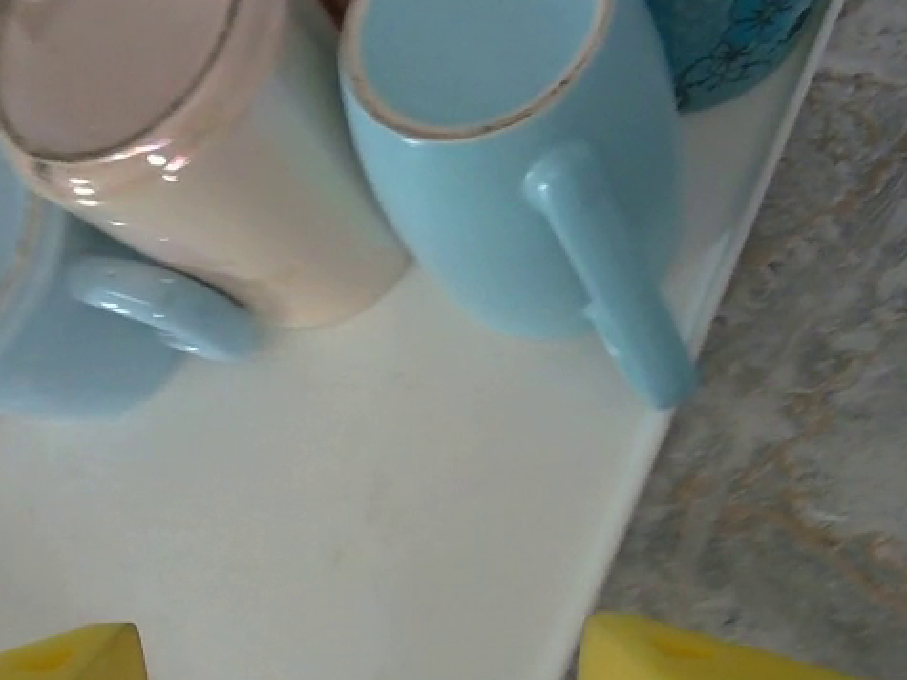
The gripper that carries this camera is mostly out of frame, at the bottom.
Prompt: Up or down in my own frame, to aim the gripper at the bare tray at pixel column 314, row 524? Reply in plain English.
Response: In the tool frame, pointing straight at the bare tray at pixel column 314, row 524 requires the gripper to move down.

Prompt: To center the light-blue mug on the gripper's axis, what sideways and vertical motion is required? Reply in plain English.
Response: The alignment correction needed for the light-blue mug in the end effector's frame is 2.7 cm right and 5.7 cm up.

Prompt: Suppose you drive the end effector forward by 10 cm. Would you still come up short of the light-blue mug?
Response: no

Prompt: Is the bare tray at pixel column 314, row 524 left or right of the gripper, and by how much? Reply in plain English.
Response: Seen from the wrist camera, the bare tray is offset from the fingertips by 1.4 cm left.

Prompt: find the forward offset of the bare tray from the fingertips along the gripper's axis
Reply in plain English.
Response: Moving straight along its axis, the tool tip reaches the level of the bare tray after 13.6 cm.

